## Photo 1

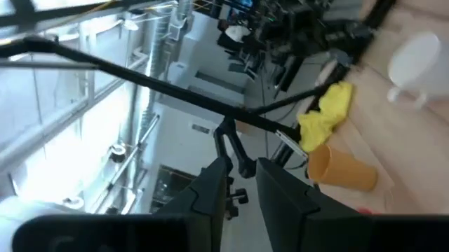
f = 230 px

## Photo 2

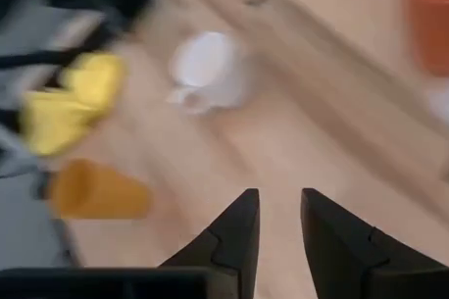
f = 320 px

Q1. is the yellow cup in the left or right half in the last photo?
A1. left

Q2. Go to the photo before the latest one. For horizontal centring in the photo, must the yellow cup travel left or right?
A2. left

